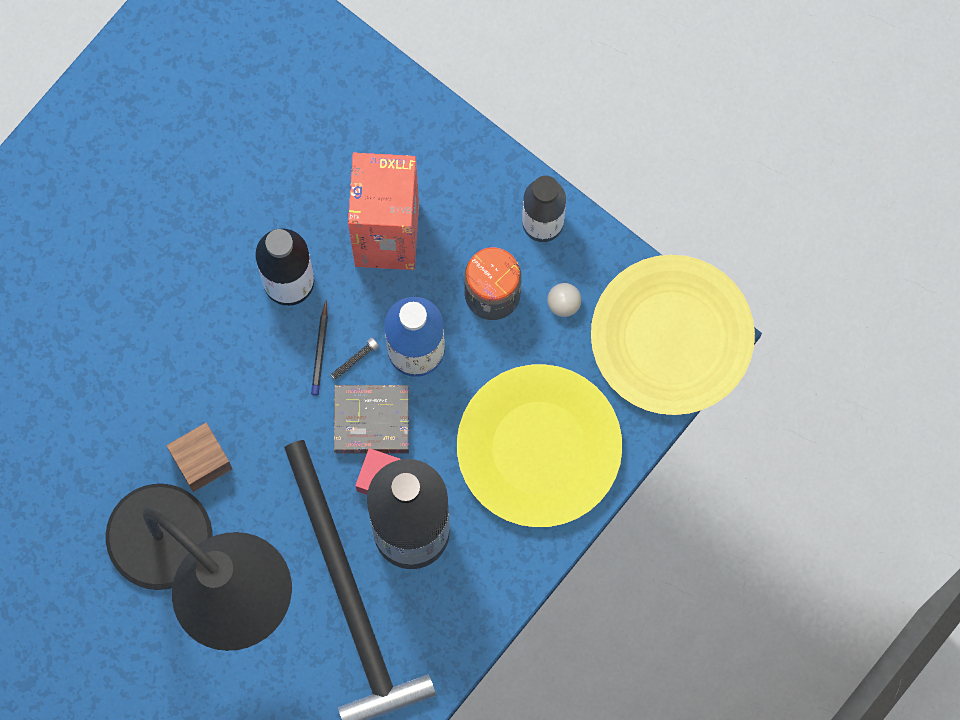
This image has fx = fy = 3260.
Q1. What's the range from the camera to the bolt near column 355, row 358?
(A) 6.6 metres
(B) 3.8 metres
(C) 11.4 metres
A1. (B) 3.8 metres

Q2. Where along the depth axis is the ball near column 564, row 300, counting from the camera?
(A) 5.4 metres
(B) 3.8 metres
A2. (B) 3.8 metres

Q3. Depth estimate for the bottle near column 543, row 209, please.
(A) 2.2 metres
(B) 3.7 metres
A3. (B) 3.7 metres

Q4. Please give distance of the bottle near column 543, row 209 from the bolt near column 355, row 358.
(A) 0.6 metres
(B) 0.3 metres
A4. (B) 0.3 metres

Q5. Length of the straight line joining the spot at column 890, row 436 and the ball near column 564, row 300?
(A) 1.0 metres
(B) 0.5 metres
(C) 0.2 metres
(D) 2.0 metres
A5. (A) 1.0 metres

Q6. Nearer to camera: the spot at column 723, row 256, or the spot at column 675, row 387?
(A) the spot at column 723, row 256
(B) the spot at column 675, row 387
A6. (B) the spot at column 675, row 387

Q7. For this image, determine the depth of the spot at column 890, row 436.
(A) 40.2 metres
(B) 4.6 metres
(C) 19.5 metres
(D) 9.5 metres
A7. (B) 4.6 metres

Q8. How far away from the viewer does the plate near column 672, row 334 sit?
(A) 14.2 metres
(B) 3.8 metres
(C) 7.4 metres
(D) 2.0 metres
A8. (B) 3.8 metres

